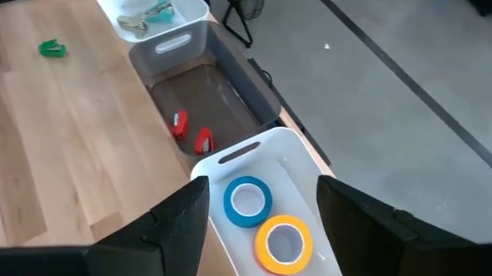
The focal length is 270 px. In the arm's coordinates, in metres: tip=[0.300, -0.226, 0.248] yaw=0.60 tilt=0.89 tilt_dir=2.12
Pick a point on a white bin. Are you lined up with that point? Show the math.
White bin: at (274, 160)
Spot straight below the gripper: (238, 258)
Error right in the picture ≈ 0.050 m
Error up in the picture ≈ 0.128 m
Picture right, in the arm's axes = (cos(yaw), sin(yaw)) = (cos(0.60), sin(0.60)) = (0.825, 0.565)
Picture up, in the arm's axes = (-sin(yaw), cos(yaw)) = (-0.565, 0.825)
Move = error right × picture right + error up × picture up = 0.050 × (0.825, 0.565) + 0.128 × (-0.565, 0.825) = (-0.031, 0.134) m
Goal = tip + move = (0.300, -0.226) + (-0.031, 0.134) = (0.269, -0.092) m
Distance to move = √((-0.031)² + 0.134²) = 0.138 m
Lined up (within 0.02 m)? 0.138 ≥ 0.02, so no
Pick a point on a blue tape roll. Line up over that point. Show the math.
Blue tape roll: at (248, 200)
Spot straight below the gripper: (238, 258)
Error right in the picture ≈ 0.012 m
Error up in the picture ≈ 0.067 m
Picture right, in the arm's axes = (cos(yaw), sin(yaw)) = (cos(0.60), sin(0.60)) = (0.825, 0.565)
Picture up, in the arm's axes = (-sin(yaw), cos(yaw)) = (-0.565, 0.825)
Move = error right × picture right + error up × picture up = 0.012 × (0.825, 0.565) + 0.067 × (-0.565, 0.825) = (-0.028, 0.062) m
Goal = tip + move = (0.300, -0.226) + (-0.028, 0.062) = (0.272, -0.164) m
Distance to move = √((-0.028)² + 0.062²) = 0.068 m
Lined up before the move (within 0.02 m)? 0.068 ≥ 0.02, so no
